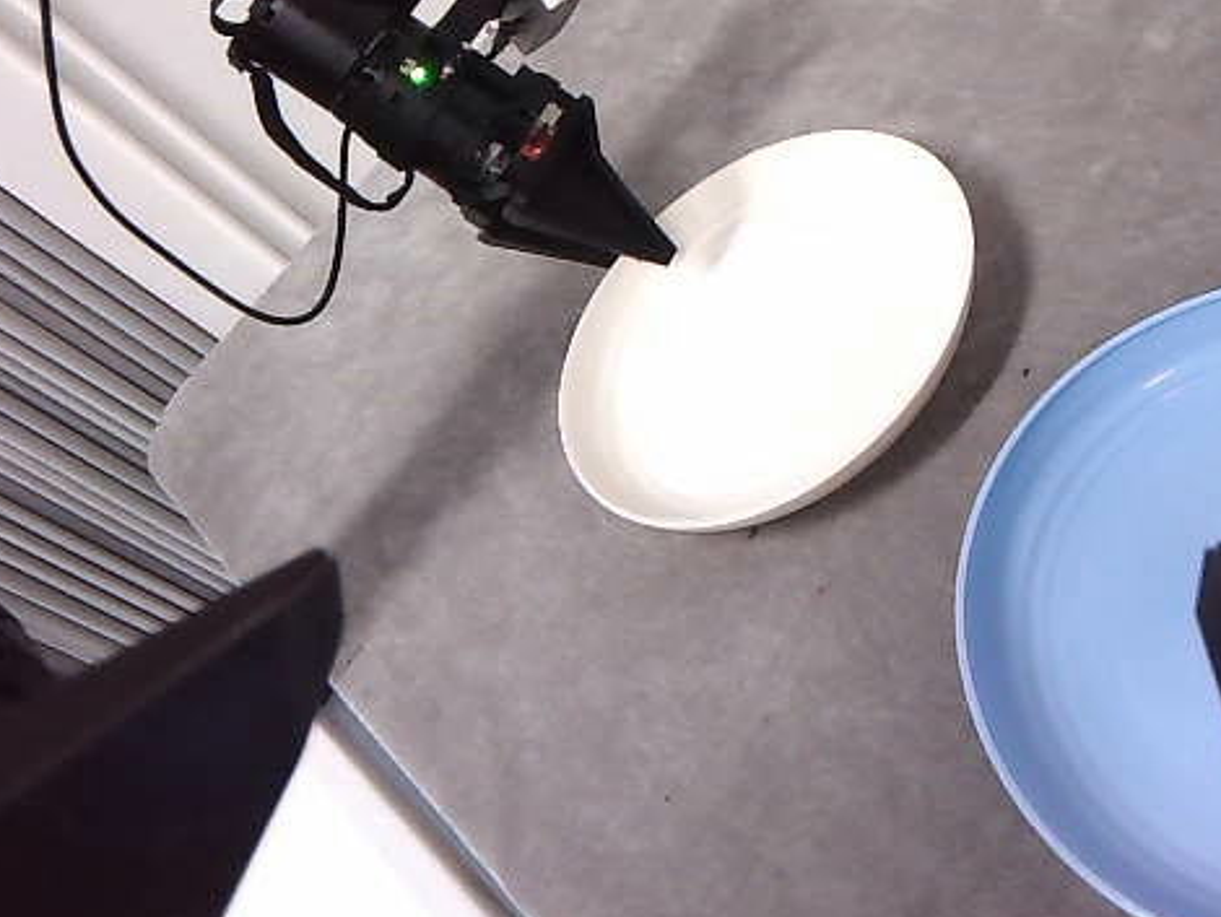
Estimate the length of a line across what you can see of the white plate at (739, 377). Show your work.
Real size: about 19.4 cm
Edge pixels: (601, 502), (939, 164)
Size in pixels = sqrt((939 - 601)^2 + (502 - 164)^2) = 478 px
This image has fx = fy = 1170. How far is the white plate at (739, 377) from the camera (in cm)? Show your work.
Distance from the camera = focal length * real size / size in pixels = 1170 * 19.4 / 478 = 47.5 cm
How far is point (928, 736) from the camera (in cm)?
36.9
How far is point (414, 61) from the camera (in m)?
0.459
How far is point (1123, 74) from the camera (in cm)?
50.0
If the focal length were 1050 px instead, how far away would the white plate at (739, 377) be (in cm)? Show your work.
Distance from the camera = focal length * real size / size in pixels = 1050 * 19.4 / 478 = 42.6 cm
